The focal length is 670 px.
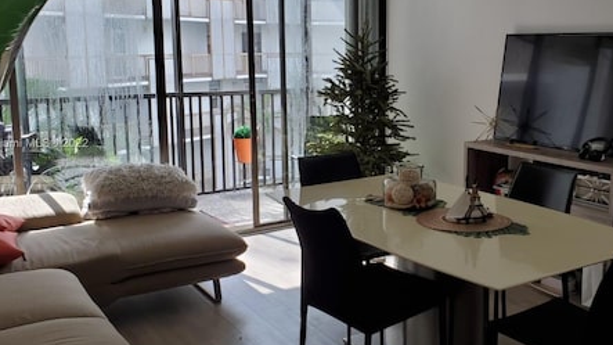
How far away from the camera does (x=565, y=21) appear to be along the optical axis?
4010 mm

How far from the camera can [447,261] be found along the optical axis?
213 centimetres

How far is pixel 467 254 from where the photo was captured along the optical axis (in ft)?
7.22

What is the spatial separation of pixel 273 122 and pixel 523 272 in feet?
11.6

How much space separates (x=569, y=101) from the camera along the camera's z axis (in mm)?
3919

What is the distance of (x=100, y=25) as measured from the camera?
4552mm

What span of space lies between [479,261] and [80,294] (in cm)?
164

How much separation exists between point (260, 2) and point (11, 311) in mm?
3148

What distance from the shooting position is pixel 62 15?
4.40 m

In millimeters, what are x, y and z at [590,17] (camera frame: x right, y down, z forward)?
(1674, -914, 3844)

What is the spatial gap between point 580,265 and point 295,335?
167 centimetres

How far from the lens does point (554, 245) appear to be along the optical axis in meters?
2.25

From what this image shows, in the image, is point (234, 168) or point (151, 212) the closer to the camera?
point (151, 212)

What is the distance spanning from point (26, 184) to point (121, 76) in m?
0.92

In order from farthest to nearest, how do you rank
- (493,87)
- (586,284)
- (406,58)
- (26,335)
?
(406,58)
(493,87)
(586,284)
(26,335)

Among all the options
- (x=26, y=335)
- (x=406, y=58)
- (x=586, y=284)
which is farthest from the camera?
(x=406, y=58)

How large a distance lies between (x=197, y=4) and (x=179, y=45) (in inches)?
20.1

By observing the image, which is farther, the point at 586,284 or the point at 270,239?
the point at 270,239

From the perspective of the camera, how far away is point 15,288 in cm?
281

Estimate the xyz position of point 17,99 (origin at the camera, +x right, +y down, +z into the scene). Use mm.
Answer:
(-1811, -464, 4362)

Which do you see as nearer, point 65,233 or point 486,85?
point 65,233

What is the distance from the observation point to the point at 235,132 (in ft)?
19.5

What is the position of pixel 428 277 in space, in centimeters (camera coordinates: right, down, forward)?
(50, 43, 278)
